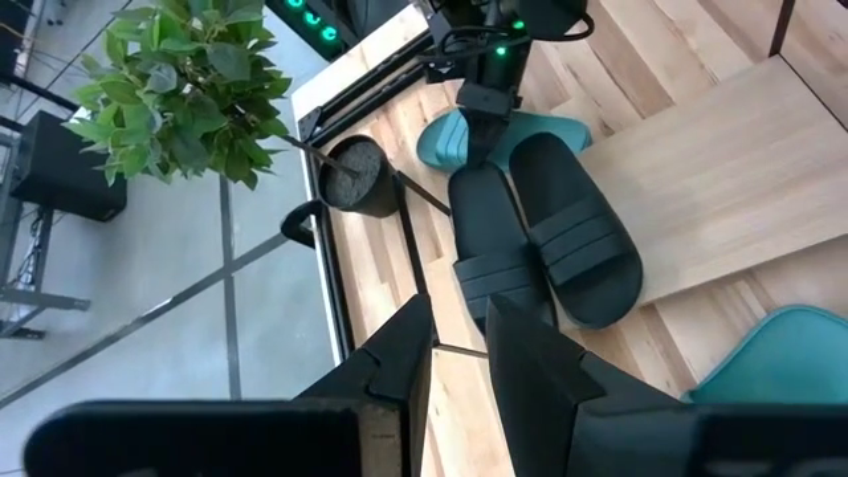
Can you see whether the teal slide at 443,141 or the black slide at 578,233 is farther from the camera?
1) the black slide 2) the teal slide
2

4 inches wide hole, the black slide at 578,233 pass or not
1) No 2) Yes
2

How long is the black slide at 578,233 from one end to the other?
1) 9 inches 2) 7 inches 3) 3 inches 4) 4 inches
1

Could you tell me how far apart the teal slide at 443,141 and the black slide at 578,233 really are?
1) 6 inches 2) 36 inches 3) 11 inches 4) 20 inches
3

